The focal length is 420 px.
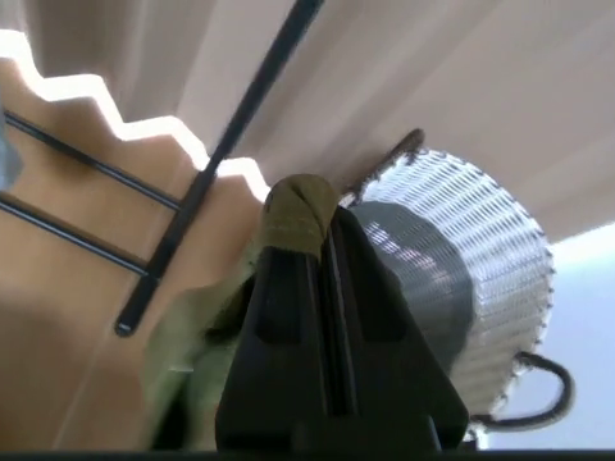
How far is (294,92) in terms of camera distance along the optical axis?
0.787 m

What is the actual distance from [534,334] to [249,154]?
0.674 meters

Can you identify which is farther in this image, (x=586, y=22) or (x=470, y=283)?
(x=470, y=283)

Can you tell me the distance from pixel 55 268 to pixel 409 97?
2.370ft

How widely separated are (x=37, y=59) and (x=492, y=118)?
89.7 cm

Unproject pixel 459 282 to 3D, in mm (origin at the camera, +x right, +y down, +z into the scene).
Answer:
(299, 103, 841)

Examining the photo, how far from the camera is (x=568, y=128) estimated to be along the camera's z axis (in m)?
0.771

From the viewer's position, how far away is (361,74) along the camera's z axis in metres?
0.727

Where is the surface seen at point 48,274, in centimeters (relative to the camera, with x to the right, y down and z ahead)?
(-48.1, 8.2, 74.4)

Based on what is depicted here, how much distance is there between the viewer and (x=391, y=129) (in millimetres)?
830

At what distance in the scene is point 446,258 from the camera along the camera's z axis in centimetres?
85.8

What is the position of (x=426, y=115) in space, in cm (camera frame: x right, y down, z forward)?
(21.9, -21.2, 78.6)

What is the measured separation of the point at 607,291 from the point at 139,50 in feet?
3.240

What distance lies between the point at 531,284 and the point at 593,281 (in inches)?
9.09

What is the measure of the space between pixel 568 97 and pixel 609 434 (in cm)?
56.6

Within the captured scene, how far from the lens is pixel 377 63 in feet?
2.302

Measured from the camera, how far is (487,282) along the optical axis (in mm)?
787

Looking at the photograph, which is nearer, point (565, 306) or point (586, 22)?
point (586, 22)

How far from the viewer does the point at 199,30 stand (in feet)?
2.327

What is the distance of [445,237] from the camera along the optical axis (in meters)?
0.829
